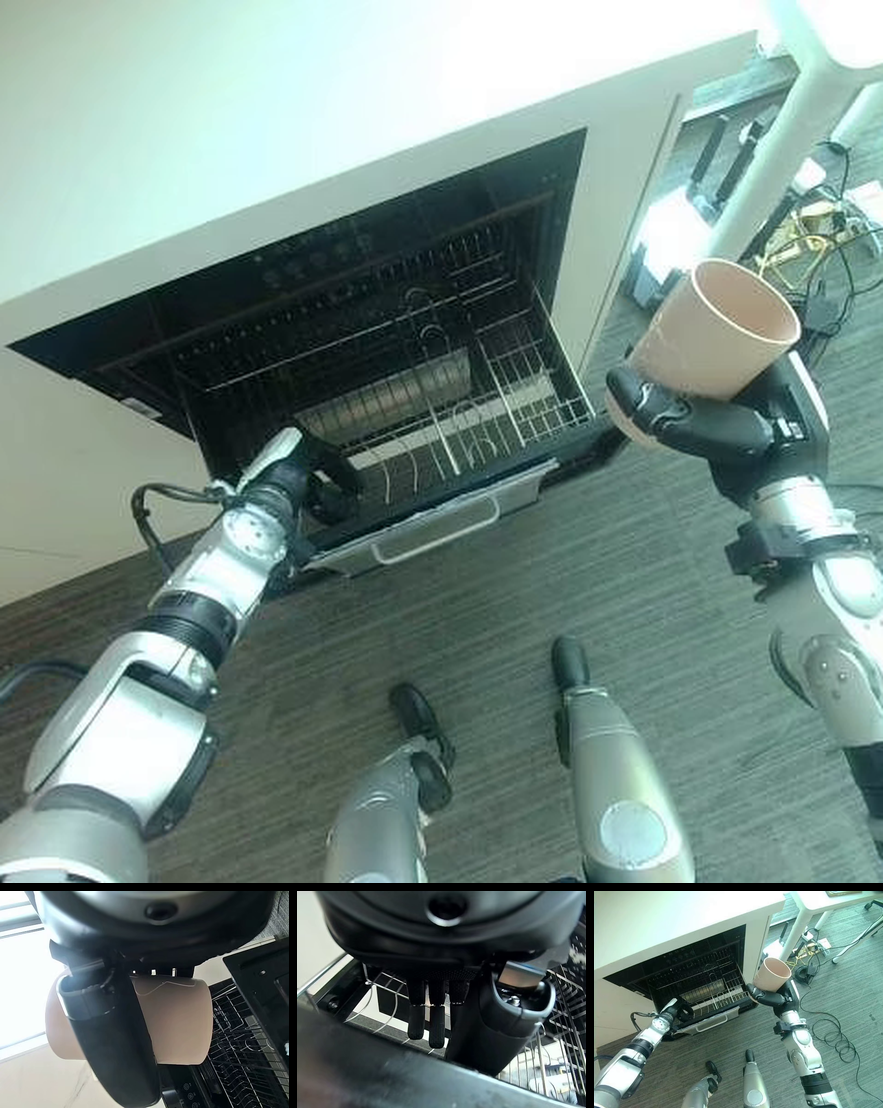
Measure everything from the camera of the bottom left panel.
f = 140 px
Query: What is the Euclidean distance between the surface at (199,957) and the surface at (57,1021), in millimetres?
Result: 90 millimetres
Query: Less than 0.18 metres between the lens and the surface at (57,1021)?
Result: yep
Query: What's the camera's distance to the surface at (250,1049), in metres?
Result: 0.450 metres
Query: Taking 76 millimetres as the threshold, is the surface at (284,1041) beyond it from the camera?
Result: yep
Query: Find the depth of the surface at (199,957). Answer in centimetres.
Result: 6.0 centimetres
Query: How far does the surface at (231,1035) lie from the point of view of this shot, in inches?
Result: 18.0 inches
